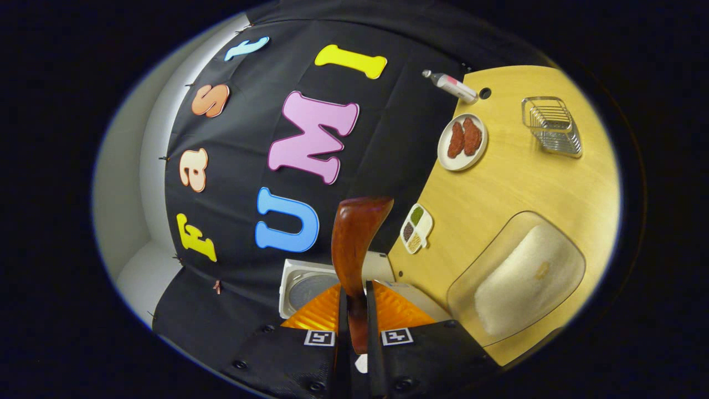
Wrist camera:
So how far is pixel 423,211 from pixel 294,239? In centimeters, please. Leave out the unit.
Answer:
55.8
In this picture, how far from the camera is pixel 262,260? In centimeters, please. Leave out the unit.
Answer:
75.3
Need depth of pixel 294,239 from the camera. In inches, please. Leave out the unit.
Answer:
29.5
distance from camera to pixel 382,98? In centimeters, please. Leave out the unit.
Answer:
56.5
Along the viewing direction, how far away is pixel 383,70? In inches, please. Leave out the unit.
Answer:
20.3
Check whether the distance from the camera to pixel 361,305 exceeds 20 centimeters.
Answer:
No
